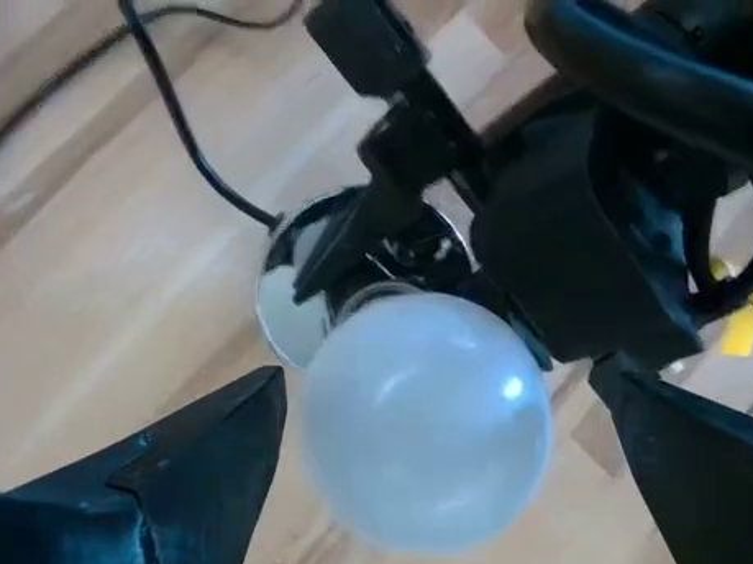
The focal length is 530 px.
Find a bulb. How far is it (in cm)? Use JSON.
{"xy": [425, 395], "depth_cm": 10.6}
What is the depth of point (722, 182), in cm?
12.6
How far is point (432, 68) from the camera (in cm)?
29.5
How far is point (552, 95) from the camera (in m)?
0.156
